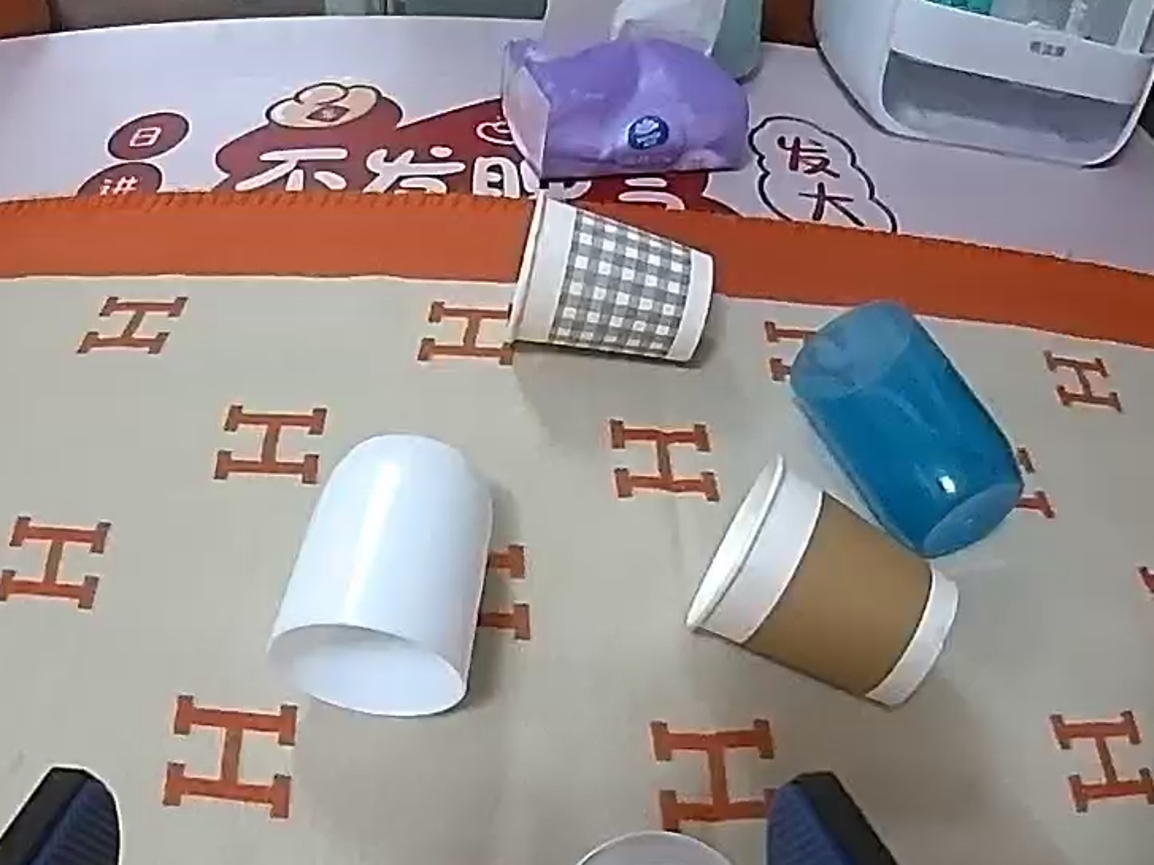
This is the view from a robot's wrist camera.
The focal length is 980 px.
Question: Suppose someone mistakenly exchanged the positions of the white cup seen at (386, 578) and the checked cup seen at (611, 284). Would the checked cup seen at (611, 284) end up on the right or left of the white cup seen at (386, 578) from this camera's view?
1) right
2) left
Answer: 2

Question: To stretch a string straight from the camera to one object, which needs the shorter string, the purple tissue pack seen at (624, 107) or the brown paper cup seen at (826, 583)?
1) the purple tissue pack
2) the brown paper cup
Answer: 2

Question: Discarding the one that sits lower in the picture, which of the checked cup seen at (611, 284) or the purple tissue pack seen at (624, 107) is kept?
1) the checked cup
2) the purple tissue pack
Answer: 2

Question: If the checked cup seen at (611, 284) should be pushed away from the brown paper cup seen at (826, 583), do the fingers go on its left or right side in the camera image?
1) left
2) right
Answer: 2

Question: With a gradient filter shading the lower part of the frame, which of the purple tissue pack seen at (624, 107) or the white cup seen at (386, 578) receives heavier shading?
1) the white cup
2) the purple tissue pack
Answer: 1

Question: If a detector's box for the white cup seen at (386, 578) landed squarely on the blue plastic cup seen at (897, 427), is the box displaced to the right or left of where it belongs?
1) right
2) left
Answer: 1

